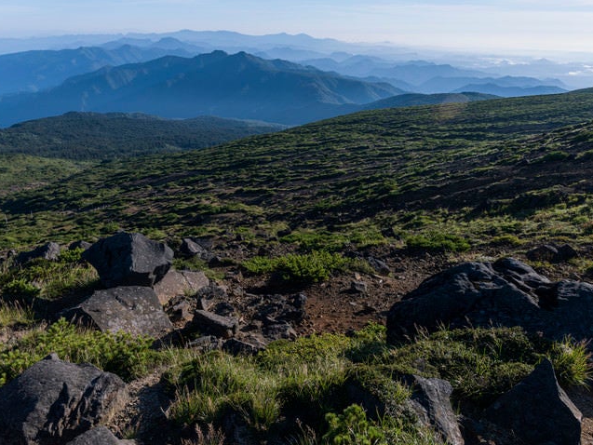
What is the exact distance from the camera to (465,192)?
86.9ft

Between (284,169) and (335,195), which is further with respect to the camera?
(284,169)

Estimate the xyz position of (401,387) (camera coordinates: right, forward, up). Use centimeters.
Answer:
(124, 476, -197)

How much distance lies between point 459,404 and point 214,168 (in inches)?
2653

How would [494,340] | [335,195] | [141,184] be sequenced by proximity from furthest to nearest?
[141,184] > [335,195] > [494,340]

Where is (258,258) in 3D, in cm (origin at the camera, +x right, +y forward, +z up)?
(-147, 1474, -136)

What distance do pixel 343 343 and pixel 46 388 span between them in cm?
502

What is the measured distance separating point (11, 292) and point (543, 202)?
23349mm

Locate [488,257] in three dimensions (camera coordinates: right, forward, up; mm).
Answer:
(6424, 13593, -1169)

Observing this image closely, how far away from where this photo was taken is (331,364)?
5.88 metres

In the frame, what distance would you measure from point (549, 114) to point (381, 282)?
7614 centimetres

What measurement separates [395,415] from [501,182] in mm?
25756

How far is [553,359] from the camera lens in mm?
5878

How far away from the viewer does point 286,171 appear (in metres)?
54.5

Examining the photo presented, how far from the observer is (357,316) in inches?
388

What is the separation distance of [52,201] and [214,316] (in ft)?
247

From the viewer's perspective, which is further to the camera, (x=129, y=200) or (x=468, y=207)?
(x=129, y=200)

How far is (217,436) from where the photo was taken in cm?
453

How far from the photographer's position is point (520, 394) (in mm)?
5048

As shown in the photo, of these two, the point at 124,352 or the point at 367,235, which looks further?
the point at 367,235

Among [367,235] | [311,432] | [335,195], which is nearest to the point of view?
[311,432]

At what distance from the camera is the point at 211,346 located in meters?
7.10

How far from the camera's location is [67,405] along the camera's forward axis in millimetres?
4619
